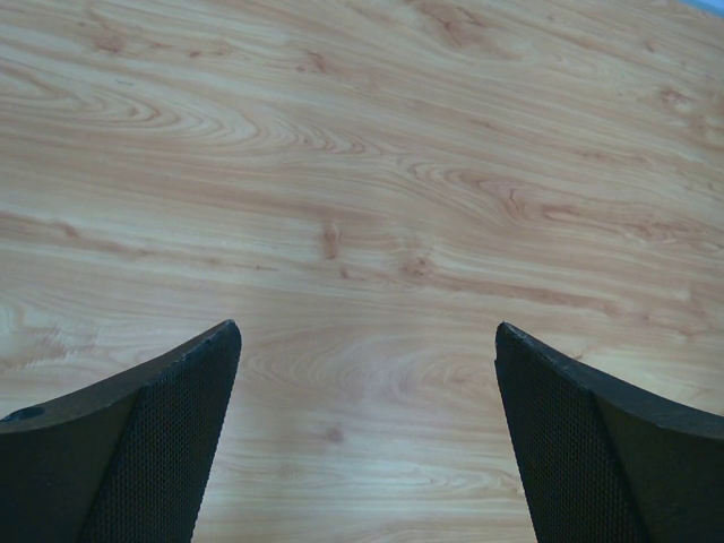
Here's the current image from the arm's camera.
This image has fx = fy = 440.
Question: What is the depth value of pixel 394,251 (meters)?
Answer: 0.421 meters

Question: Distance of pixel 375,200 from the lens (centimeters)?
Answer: 42.3 centimeters

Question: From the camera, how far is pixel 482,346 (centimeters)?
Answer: 43.1 centimeters

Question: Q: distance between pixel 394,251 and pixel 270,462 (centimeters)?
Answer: 21.3 centimeters

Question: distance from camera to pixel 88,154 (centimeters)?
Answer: 35.9 centimeters

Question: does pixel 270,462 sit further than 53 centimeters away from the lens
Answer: nope

